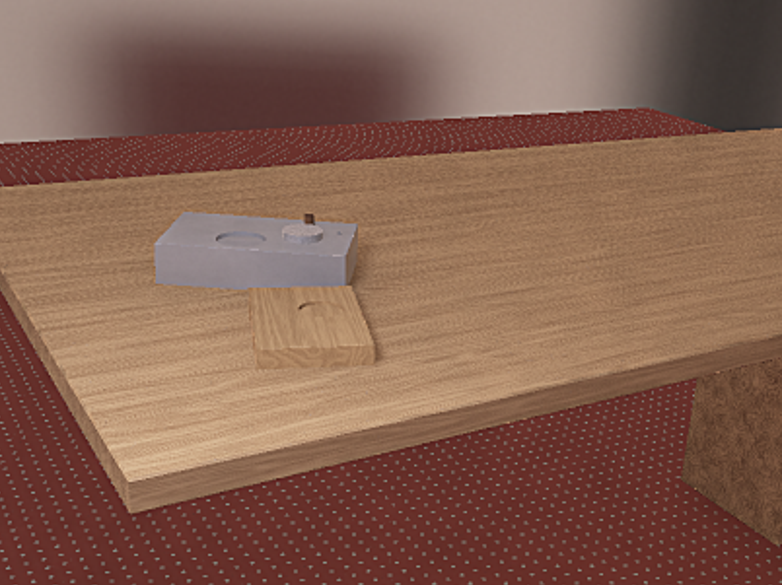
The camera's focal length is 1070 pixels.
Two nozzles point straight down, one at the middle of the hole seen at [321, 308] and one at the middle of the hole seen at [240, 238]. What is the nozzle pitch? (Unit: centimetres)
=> 15.9
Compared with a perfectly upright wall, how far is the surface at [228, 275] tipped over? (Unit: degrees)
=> 0
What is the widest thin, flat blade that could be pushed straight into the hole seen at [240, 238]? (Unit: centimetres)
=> 5.2
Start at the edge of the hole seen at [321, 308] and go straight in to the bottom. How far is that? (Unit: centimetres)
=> 0.4
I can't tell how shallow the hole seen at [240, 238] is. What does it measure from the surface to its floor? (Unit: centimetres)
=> 0.5
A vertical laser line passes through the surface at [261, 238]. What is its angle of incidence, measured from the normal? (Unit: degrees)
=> 7
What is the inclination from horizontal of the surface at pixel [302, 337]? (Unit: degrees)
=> 1
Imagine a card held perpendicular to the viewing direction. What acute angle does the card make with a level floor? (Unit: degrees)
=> 69
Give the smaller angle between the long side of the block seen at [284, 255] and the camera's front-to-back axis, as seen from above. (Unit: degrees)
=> 86
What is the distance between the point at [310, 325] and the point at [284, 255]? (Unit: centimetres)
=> 14.1
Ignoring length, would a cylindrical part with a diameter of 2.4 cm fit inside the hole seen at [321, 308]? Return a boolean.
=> true
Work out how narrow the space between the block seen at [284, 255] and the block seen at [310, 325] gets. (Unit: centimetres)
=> 2.1
